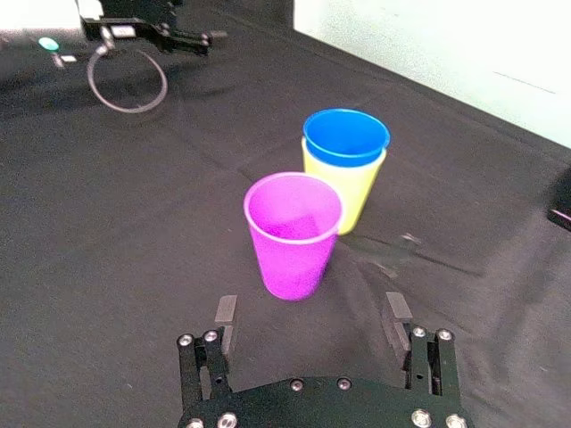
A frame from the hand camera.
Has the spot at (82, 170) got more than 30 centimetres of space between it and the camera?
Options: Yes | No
Yes
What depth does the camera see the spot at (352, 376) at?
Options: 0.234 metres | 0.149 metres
0.234 metres
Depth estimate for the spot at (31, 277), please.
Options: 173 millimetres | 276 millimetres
276 millimetres
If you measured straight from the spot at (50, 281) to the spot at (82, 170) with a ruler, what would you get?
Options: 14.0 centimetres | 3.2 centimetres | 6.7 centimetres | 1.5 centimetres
14.0 centimetres
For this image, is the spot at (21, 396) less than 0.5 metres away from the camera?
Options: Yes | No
Yes
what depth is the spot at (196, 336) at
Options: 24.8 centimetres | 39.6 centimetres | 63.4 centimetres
24.8 centimetres
